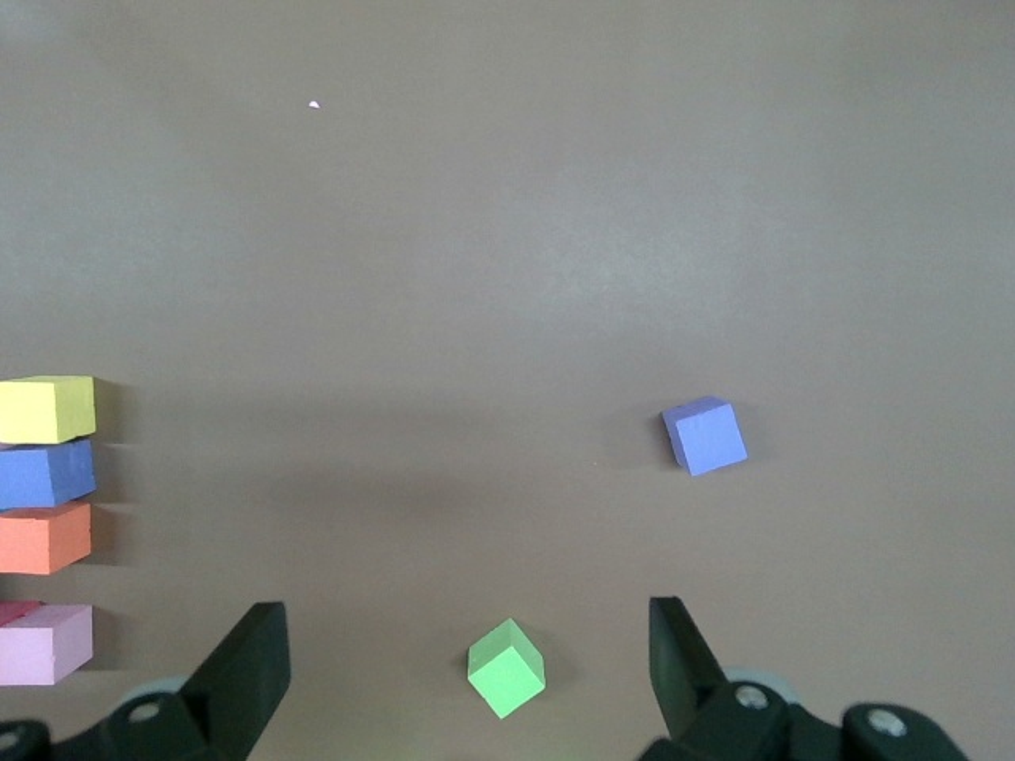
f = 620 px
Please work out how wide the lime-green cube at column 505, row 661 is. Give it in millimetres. Approx. 76 millimetres.
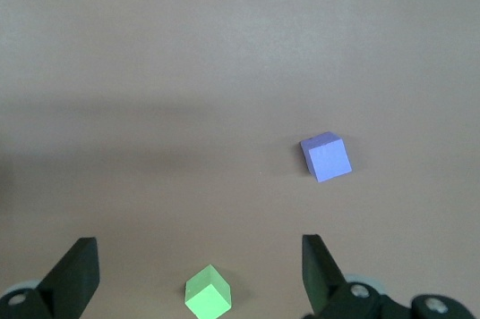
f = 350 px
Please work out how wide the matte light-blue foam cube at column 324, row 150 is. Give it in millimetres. Approx. 65 millimetres.
